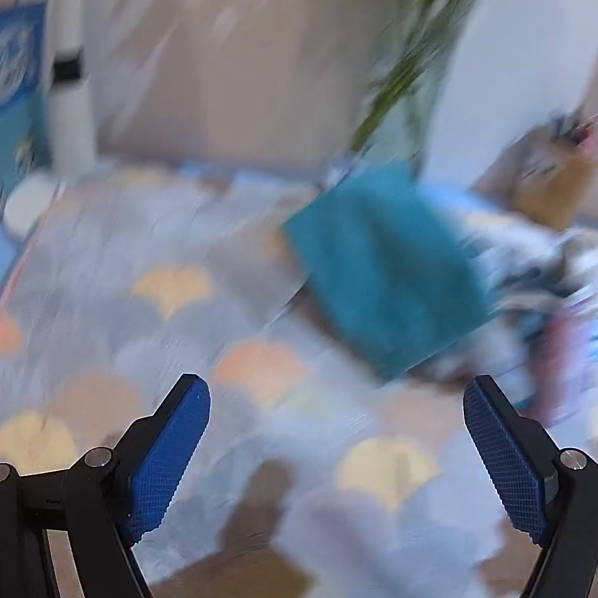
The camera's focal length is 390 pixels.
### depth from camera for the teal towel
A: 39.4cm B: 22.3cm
B

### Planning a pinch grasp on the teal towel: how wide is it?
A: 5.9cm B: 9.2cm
B

